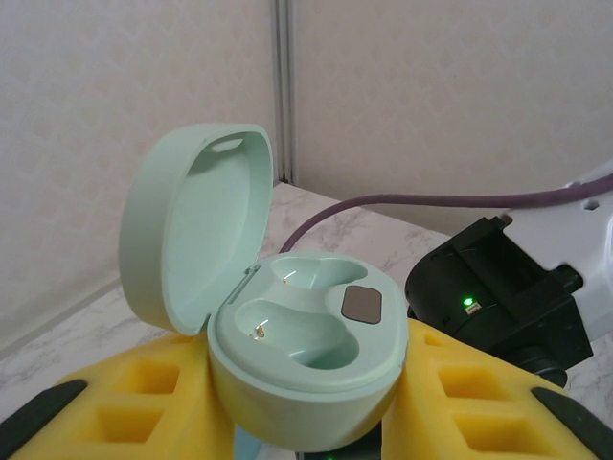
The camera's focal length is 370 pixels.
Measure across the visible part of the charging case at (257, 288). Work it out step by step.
Actual size ≈ 6.0 cm
Edge pixels: (146, 159), (374, 424)
Size in pixels = √((374 − 146)² + (424 − 159)²) = 350 px
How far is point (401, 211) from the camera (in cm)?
83.4
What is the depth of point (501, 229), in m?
0.197
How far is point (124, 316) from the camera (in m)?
0.557
